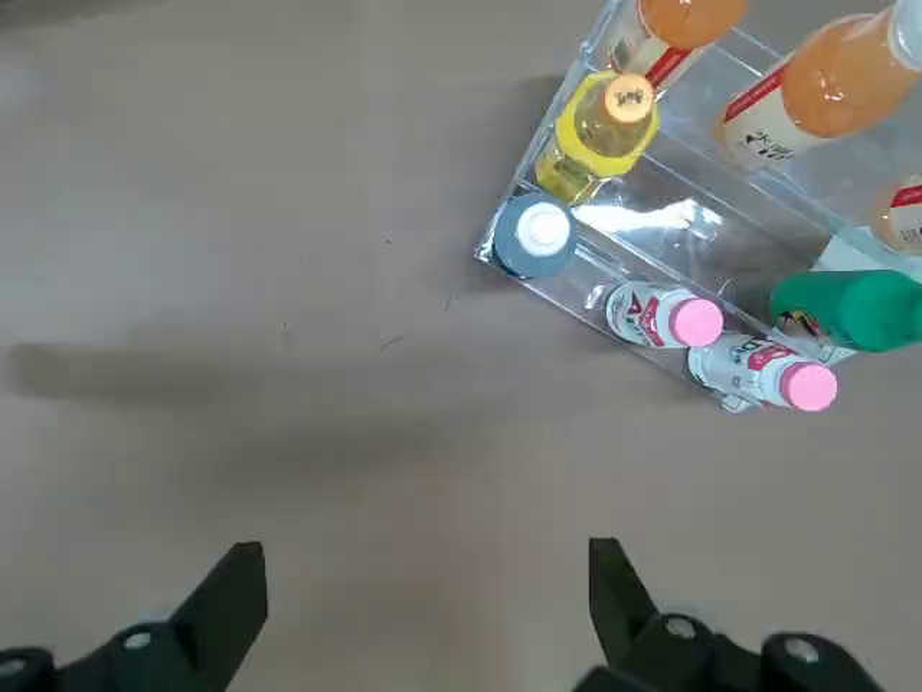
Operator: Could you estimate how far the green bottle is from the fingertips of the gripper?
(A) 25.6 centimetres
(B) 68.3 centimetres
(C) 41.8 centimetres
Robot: (C) 41.8 centimetres
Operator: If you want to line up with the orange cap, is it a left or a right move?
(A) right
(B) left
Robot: (A) right
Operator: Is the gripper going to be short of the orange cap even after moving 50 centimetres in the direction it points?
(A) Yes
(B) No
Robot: (B) No
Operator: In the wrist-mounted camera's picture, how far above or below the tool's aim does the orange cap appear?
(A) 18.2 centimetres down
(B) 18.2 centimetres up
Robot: (B) 18.2 centimetres up
